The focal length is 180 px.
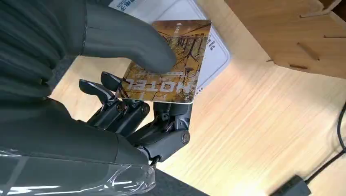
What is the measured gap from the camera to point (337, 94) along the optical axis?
0.953 ft

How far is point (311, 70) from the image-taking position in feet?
0.643

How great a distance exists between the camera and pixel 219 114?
0.250 m

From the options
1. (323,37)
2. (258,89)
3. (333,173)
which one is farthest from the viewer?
(333,173)

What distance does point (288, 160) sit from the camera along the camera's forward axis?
0.313m

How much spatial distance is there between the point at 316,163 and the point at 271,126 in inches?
5.75

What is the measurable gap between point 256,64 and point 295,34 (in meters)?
0.074

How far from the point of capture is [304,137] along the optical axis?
0.305m

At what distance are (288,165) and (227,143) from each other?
5.73 inches

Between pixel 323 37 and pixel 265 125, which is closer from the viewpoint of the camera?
pixel 323 37

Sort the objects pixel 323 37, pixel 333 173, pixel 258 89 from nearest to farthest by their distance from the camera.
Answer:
pixel 323 37 → pixel 258 89 → pixel 333 173

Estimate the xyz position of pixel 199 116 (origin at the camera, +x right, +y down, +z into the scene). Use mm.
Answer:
(36, 24, 243)

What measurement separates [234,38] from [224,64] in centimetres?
3.5

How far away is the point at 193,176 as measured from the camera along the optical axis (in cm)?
27.8

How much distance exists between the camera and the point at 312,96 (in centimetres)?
28.0

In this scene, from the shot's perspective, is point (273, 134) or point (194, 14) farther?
point (273, 134)

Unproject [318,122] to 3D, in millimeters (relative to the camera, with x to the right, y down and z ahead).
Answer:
(250, 40, 301)

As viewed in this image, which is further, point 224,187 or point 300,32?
point 224,187

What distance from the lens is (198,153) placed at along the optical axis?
0.266 m

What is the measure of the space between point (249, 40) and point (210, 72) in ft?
0.220

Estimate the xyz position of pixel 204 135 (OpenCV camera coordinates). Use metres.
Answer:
(0.045, 0.052, 0.256)

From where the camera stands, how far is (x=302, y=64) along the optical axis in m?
0.197

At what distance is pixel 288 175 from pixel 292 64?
227 millimetres
